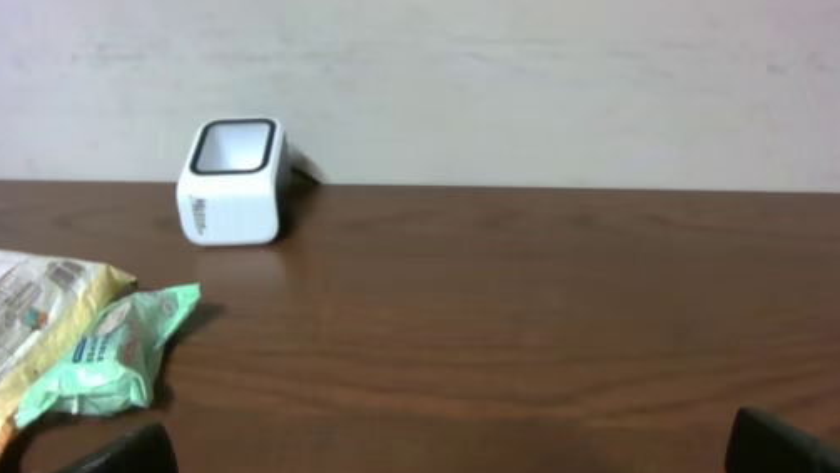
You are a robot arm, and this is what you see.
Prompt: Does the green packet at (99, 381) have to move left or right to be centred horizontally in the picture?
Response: right

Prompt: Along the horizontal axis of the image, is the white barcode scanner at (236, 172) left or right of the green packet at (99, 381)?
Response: right

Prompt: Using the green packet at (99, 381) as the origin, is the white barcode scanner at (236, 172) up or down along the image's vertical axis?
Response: up

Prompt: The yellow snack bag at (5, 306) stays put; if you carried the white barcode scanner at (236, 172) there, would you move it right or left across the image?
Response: left

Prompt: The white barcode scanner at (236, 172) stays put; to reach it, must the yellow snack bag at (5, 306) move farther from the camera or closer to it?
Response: farther

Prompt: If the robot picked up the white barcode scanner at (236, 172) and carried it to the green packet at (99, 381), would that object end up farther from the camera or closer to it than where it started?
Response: closer

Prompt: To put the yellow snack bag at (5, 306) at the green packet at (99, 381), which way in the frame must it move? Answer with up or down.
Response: down

